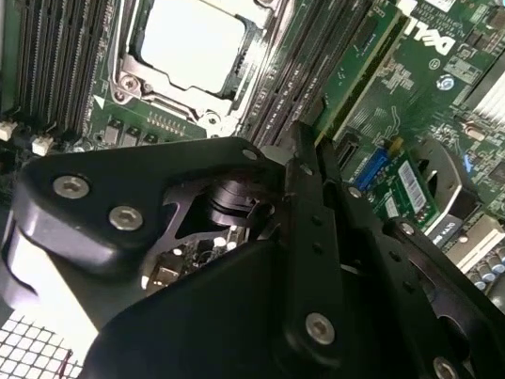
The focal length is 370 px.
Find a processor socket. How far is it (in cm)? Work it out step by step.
Pixel: (203, 22)
Opposite edges: (117, 25), (275, 51)
Apparent size = sqrt((275 - 117)^2 + (51 - 25)^2) = 160 px
True size: about 7.7 cm
Distance from the camera = focal length * true size / apparent size = 370 * 7.7 / 160 = 17.8 cm
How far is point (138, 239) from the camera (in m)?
0.070
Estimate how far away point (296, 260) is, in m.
0.079
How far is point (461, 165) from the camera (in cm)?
15.6
